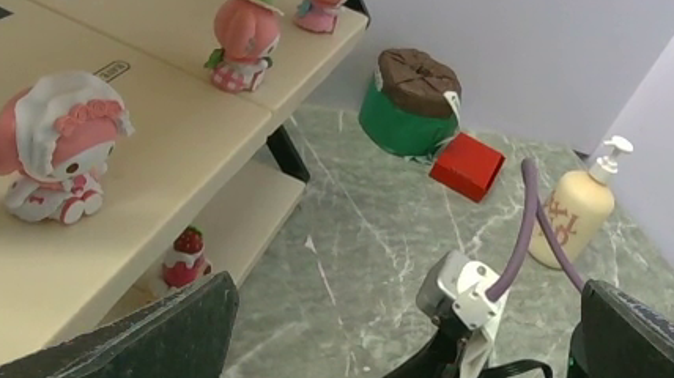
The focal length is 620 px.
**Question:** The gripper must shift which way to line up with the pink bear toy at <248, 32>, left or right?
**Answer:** left

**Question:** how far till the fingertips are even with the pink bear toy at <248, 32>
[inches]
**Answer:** 9.0 inches

